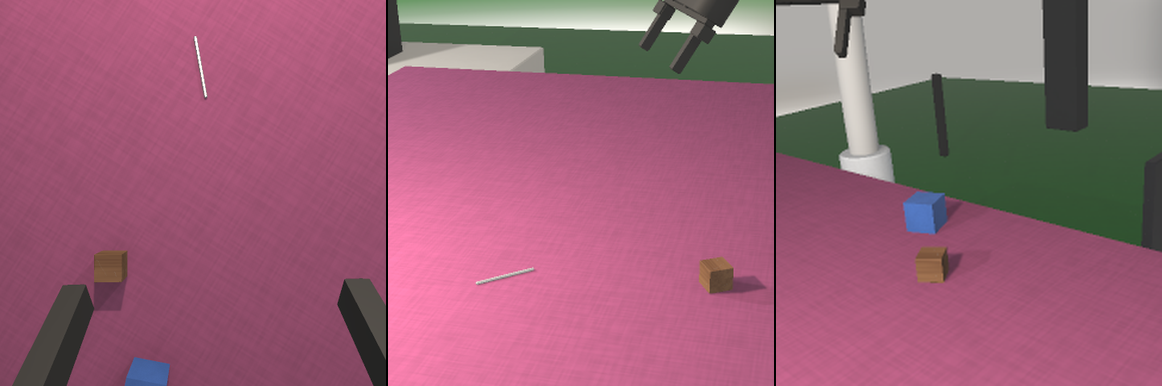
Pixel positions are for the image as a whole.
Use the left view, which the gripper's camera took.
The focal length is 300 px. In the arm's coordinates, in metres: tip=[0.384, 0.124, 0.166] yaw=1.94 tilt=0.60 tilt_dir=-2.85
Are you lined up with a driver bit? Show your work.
Driver bit: at (200, 67)
Spot straight below the gripper: (199, 230)
Offset right in the image ≈ 0.007 m
Offset up in the image ≈ 0.176 m
Image right, in the arm's axes = (cos(yaw), sin(yaw)) = (cos(1.94), sin(1.94)) = (-0.361, 0.933)
Image up, in the arm's axes = (-sin(yaw), cos(yaw)) = (-0.933, -0.361)
Move = offset right × image right + offset up × image up = 0.007 × (-0.361, 0.933) + 0.176 × (-0.933, -0.361) = (-0.167, -0.057) m
New position = tip + move = (0.384, 0.124) + (-0.167, -0.057) = (0.217, 0.067) m
Distance to move = √((-0.167)² + (-0.057)²) = 0.176 m
Lined up (within 0.02 m)? 0.176 ≥ 0.02, so no
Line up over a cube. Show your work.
Cube: at (110, 266)
Spot straight below the gripper: (199, 230)
Offset right in the image ≈ -0.088 m
Offset up in the image ≈ -0.029 m
Image right, in the arm's axes = (cos(yaw), sin(yaw)) = (cos(1.94), sin(1.94)) = (-0.361, 0.933)
Image up, in the arm's axes = (-sin(yaw), cos(yaw)) = (-0.933, -0.361)
Move = offset right × image right + offset up × image up = -0.088 × (-0.361, 0.933) + (-0.029) × (-0.933, -0.361) = (0.059, -0.072) m
New position = tip + move = (0.384, 0.124) + (0.059, -0.072) = (0.443, 0.052) m
Distance to move = √(0.059² + (-0.072)²) = 0.093 m
Already lined up (within 0.02 m)? 0.093 ≥ 0.02, so no
